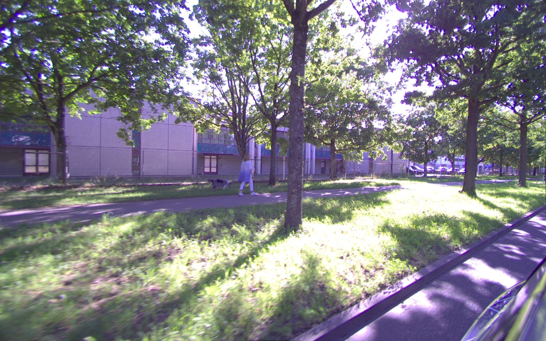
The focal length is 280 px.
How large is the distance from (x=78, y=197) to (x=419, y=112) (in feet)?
135

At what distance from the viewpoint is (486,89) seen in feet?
42.7

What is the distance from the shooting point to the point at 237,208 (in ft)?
25.8

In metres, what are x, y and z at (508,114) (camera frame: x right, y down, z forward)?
(18.22, -3.88, 21.55)

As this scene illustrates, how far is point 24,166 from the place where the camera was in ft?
87.9

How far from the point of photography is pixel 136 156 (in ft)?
84.8

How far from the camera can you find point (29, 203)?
24.5 feet

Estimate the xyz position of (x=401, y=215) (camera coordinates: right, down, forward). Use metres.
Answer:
(3.71, 1.31, 7.94)

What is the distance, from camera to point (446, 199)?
38.8ft

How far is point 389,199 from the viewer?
11185 mm

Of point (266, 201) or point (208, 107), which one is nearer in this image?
point (266, 201)

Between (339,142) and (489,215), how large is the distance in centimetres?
2123

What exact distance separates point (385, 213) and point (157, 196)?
7.33 m

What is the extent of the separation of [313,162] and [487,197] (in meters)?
33.7

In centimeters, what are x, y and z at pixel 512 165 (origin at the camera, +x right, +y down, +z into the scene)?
(4993, -33, 5786)

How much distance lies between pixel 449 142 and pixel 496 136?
37.8 ft

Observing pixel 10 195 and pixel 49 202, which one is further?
pixel 10 195

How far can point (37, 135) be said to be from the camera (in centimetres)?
2548

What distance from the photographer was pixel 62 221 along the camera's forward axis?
557cm

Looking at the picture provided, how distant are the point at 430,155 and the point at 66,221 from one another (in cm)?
3835

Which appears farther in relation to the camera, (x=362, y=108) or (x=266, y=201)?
(x=362, y=108)

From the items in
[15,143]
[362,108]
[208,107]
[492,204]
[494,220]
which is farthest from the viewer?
[15,143]

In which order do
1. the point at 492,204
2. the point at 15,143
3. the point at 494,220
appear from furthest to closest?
the point at 15,143 > the point at 492,204 > the point at 494,220
